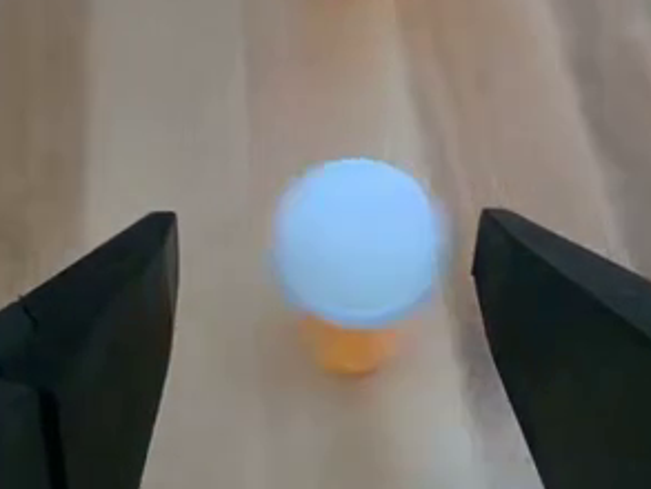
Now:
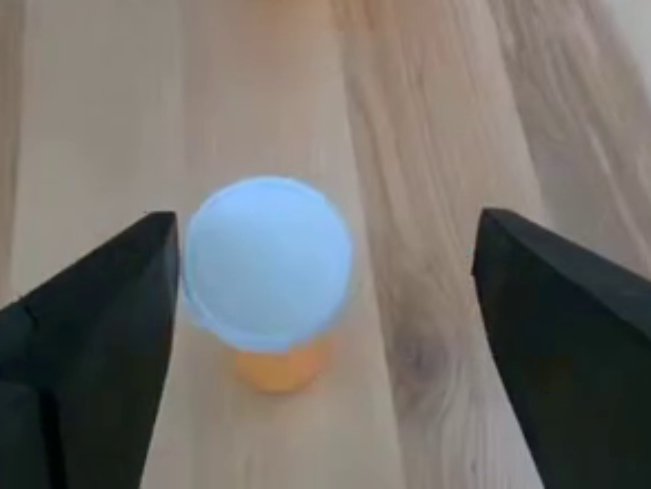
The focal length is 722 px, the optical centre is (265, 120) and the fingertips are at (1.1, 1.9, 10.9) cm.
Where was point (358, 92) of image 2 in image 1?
[422, 90]
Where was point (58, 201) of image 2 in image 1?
[129, 190]
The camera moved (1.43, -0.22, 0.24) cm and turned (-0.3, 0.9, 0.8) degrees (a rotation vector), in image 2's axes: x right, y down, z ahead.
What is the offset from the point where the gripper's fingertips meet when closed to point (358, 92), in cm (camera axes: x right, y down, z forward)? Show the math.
Same point in image 1: (422, 90)
Lens distortion: small
Corrected for the turn = (422, 90) rotated by (0.3, -0.9, -0.8) degrees = (410, 84)
Parallax in x = 410 - 358 = 52 px
Pixels from centre = 410 - 265 = 145 px
Depth = (focal length × move right - pixels from centre × move ahead) / parallax = (722 × 1.43 - 145 × 0.24) / 52 = (1032.46 - 34.8) / 52 = 997.66 / 52 = 19.2 cm
Right of the camera = (x - centre x) × depth / focal length = (358 - 265) × 19.2 / 722 = 2.5 cm
Down from the camera = (y - centre y) × depth / focal length = (92 - 120) × 19.2 / 722 = -0.7 cm
From the fingertips = (right, down, depth) - fingertips = (2.5, -0.7, 19.2) - (1.1, 1.9, 10.9) = (1.4, -2.6, 8.3) cm
Between the fingers? no
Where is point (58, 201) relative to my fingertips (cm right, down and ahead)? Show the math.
Same point in image 1: (129, 190)
Lens distortion: small
Corrected for the turn = (129, 190) rotated by (0.3, -0.9, -0.8) degrees = (118, 188)
Parallax in x = 118 - 58 = 60 px
Pixels from centre = 118 - 265 = -147 px
Depth = (focal length × move right - pixels from centre × move ahead) / parallax = (722 × 1.43 - (-147) × 0.24) / 60 = (1032.46 - (-35.28)) / 60 = 1067.74 / 60 = 17.8 cm
Right of the camera = (x - centre x) × depth / focal length = (58 - 265) × 17.8 / 722 = -5.1 cm
Down from the camera = (y - centre y) × depth / focal length = (201 - 120) × 17.8 / 722 = 2.0 cm
From the fingertips = (right, down, depth) - fingertips = (-5.1, 2.0, 17.8) - (1.1, 1.9, 10.9) = (-6.2, 0.1, 6.9) cm
Between the fingers? no
